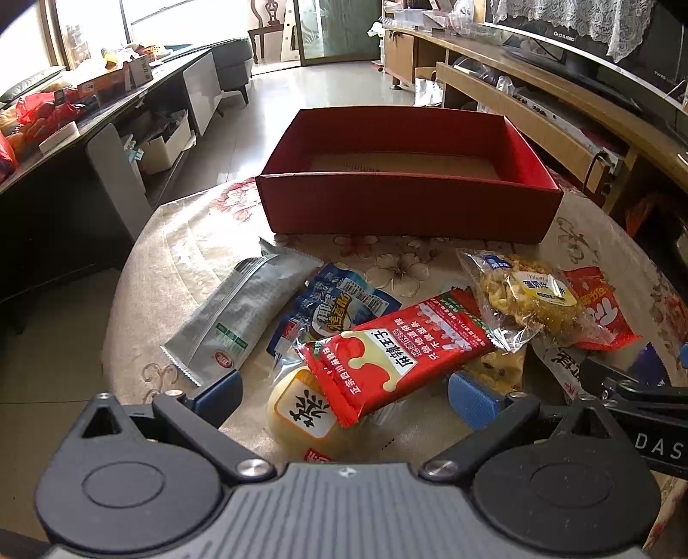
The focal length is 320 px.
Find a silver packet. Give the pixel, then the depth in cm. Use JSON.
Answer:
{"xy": [240, 318], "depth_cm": 23.5}

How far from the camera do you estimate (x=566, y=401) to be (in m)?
0.188

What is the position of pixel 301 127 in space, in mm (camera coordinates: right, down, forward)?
(-59, -221, 370)

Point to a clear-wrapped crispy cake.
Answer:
(523, 297)

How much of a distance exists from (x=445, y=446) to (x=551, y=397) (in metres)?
0.090

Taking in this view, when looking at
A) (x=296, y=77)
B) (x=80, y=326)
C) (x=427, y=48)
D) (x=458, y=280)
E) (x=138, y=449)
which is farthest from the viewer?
(x=296, y=77)

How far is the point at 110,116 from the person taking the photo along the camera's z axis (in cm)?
40.4

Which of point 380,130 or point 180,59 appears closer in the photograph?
point 380,130

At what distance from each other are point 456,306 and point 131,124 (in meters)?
0.942

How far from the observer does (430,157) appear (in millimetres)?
392

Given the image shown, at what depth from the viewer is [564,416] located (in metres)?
0.075

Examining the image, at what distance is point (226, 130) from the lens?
123.1 cm

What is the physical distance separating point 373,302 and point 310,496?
0.197 metres

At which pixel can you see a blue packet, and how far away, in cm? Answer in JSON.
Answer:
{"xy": [330, 301], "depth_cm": 23.9}

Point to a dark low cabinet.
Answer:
(64, 171)

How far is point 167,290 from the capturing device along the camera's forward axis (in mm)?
280

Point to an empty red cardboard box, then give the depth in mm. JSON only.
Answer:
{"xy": [405, 207], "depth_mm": 274}

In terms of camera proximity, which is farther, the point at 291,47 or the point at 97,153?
the point at 291,47

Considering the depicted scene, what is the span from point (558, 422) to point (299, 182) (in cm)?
25.4

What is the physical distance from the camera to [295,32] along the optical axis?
1.934 m

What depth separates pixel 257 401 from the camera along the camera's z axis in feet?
0.702

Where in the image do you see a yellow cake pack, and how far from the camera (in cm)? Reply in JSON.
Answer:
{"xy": [300, 412], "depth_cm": 16.8}

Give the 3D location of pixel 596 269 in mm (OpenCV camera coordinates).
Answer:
(247, -28, 245)
